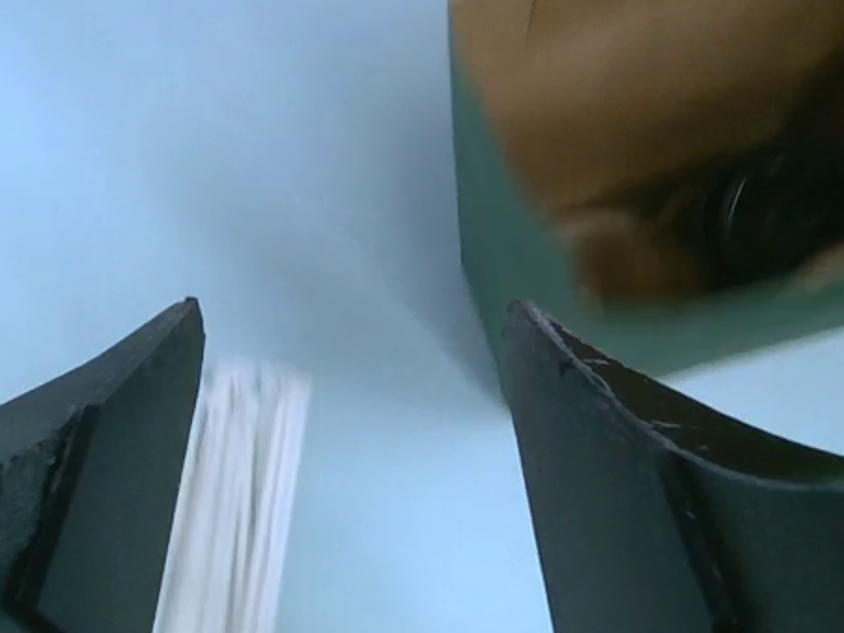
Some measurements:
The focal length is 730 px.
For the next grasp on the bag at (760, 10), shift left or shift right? Right.
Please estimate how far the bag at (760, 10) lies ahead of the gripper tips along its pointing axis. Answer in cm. Approximately 17.3 centimeters.
